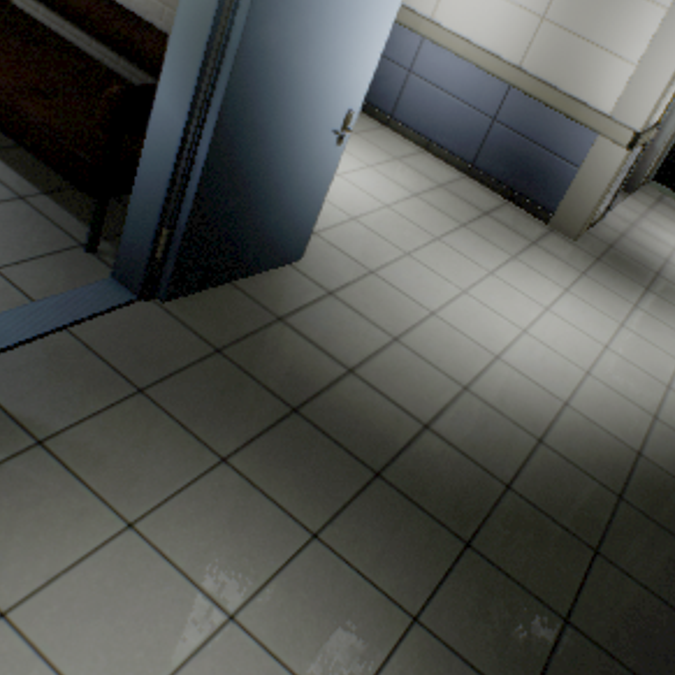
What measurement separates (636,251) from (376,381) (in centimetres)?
425

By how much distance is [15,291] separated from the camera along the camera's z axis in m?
3.62

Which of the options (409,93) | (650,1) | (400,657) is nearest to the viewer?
(400,657)

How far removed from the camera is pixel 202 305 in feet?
13.2

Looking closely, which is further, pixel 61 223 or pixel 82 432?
pixel 61 223

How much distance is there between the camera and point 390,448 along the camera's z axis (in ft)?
11.9

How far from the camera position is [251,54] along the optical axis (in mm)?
3178

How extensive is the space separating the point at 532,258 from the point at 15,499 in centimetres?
442

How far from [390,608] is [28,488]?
1.40 meters

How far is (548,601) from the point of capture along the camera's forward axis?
3.21 meters

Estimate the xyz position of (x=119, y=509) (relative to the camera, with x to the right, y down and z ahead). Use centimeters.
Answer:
(-78, 61, 289)

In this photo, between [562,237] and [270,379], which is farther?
[562,237]

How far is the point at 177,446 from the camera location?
321 centimetres

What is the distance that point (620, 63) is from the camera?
594cm

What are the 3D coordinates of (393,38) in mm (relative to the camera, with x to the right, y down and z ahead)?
(565, -2953, 7005)

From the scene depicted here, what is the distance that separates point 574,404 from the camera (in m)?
4.49

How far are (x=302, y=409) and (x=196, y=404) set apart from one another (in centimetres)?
51

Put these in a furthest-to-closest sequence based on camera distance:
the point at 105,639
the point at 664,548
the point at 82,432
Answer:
1. the point at 664,548
2. the point at 82,432
3. the point at 105,639

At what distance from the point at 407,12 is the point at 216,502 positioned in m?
5.41

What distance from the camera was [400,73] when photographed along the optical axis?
7093mm

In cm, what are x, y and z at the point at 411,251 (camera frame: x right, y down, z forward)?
(56, -65, 536)

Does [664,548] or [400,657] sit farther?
[664,548]

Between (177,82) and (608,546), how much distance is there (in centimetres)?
296
